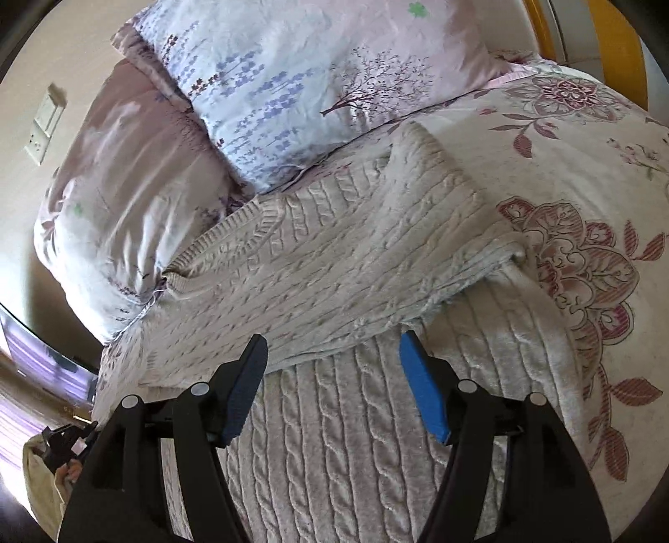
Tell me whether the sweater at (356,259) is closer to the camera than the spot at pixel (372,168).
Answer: yes
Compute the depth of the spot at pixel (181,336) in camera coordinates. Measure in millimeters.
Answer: 250 mm
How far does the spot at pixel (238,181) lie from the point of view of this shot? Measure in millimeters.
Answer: 316 mm
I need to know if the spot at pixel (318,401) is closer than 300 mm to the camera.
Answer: yes
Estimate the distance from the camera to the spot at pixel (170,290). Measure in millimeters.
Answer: 327 mm
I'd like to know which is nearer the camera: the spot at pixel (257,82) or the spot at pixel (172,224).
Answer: the spot at pixel (257,82)
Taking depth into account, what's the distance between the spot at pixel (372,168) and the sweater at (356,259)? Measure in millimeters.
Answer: 100 mm
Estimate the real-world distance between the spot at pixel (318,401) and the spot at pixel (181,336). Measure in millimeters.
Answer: 203 mm
